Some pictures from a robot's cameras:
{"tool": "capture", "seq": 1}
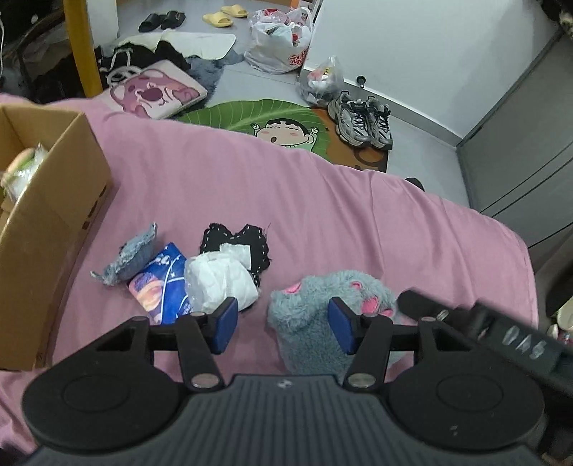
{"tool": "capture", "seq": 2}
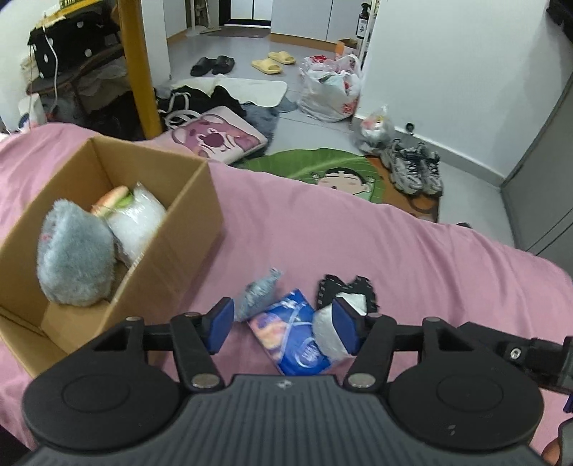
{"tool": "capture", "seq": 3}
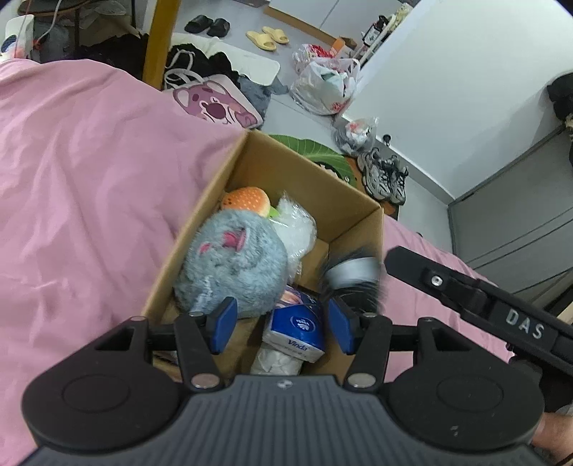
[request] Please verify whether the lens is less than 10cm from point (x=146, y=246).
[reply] no
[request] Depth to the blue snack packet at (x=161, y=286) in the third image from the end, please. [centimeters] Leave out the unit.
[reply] 17.6
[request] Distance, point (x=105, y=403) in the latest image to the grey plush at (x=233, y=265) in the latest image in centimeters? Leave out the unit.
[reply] 14.2
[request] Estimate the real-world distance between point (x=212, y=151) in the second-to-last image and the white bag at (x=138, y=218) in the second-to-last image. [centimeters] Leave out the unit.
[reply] 69.7
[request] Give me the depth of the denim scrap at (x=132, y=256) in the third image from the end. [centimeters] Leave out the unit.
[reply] 16.6
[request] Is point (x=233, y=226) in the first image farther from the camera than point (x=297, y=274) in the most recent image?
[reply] no
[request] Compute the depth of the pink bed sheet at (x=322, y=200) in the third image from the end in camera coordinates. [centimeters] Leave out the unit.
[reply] 25.2
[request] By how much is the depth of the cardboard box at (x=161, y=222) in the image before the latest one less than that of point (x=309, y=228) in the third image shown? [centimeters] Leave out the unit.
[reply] 10.7
